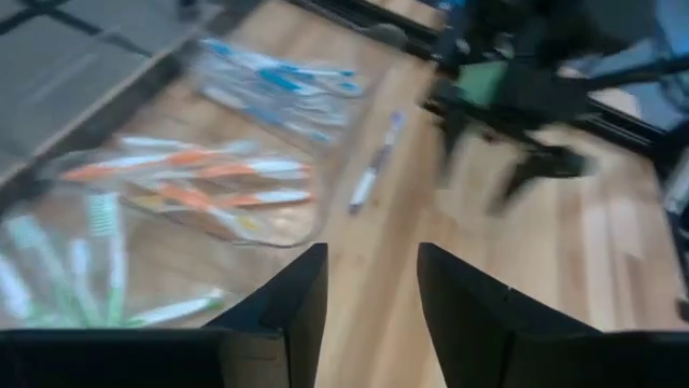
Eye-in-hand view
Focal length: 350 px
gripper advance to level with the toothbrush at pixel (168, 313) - 14.3 cm
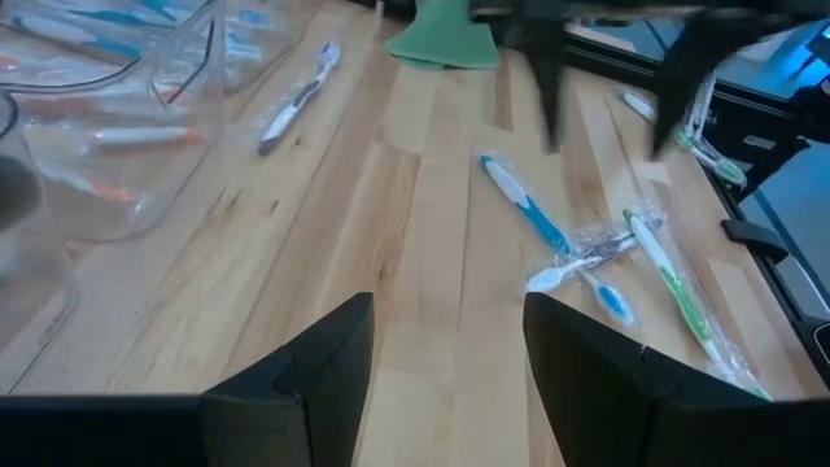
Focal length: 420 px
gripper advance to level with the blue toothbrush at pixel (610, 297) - 16.4 cm
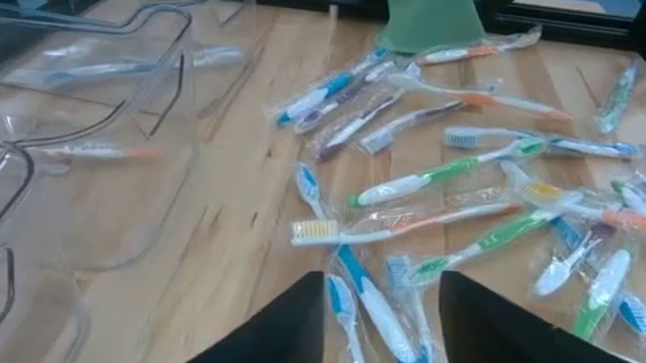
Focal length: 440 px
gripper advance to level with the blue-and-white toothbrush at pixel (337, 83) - 37.0 cm
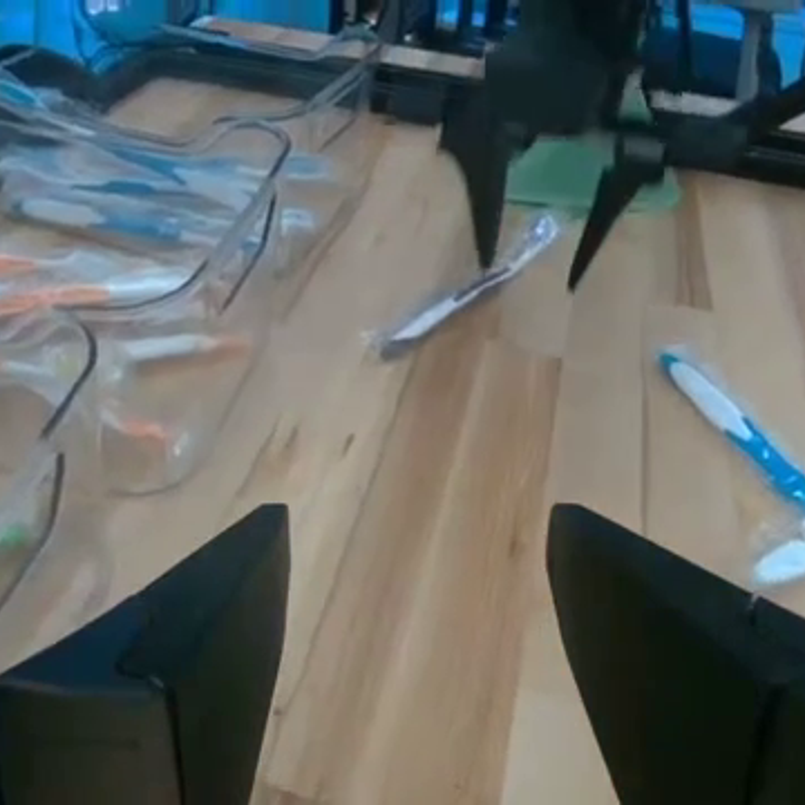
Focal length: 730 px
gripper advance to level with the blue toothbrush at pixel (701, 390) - 26.8 cm
